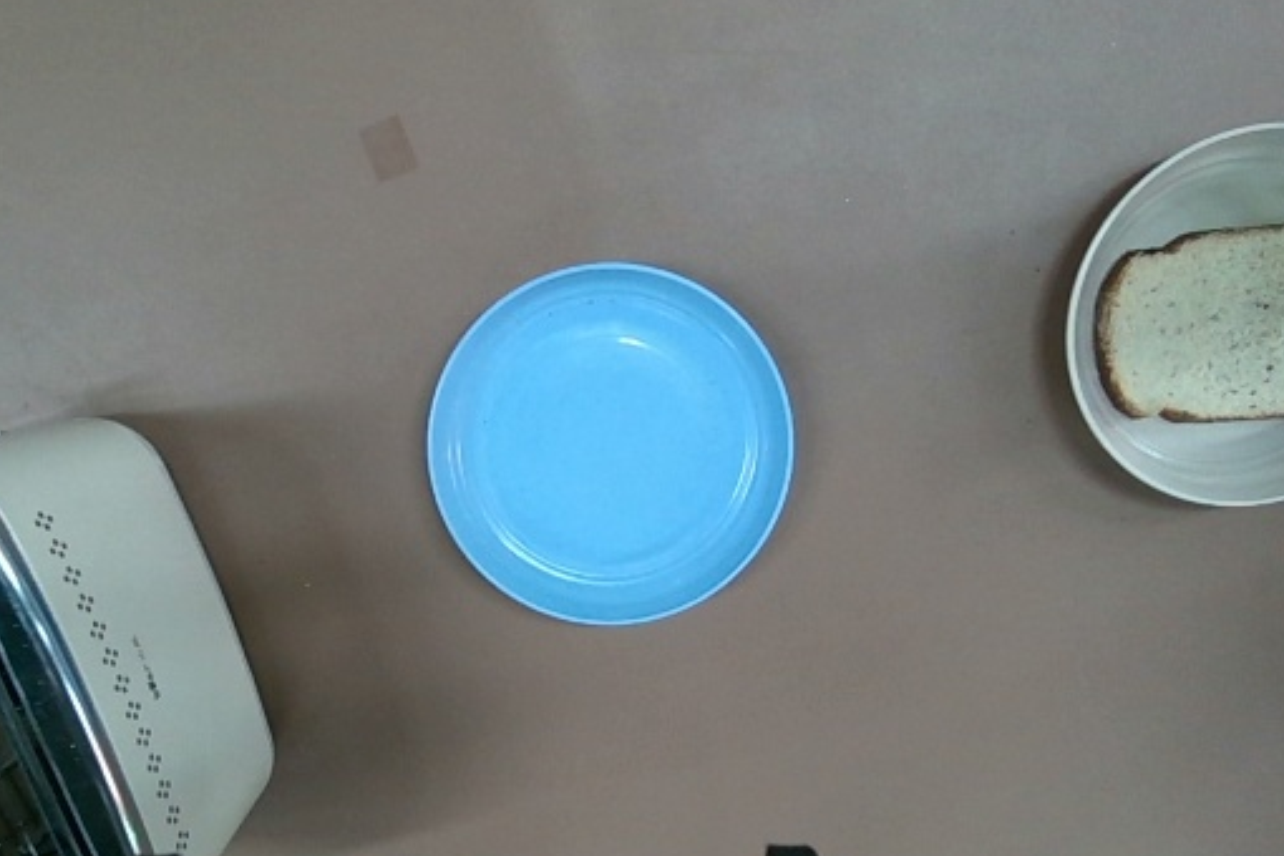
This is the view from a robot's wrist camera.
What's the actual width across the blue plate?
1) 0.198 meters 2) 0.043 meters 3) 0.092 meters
1)
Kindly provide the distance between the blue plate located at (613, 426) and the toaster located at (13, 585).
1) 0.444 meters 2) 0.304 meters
2)
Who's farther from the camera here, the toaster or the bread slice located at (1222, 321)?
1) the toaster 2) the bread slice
2)
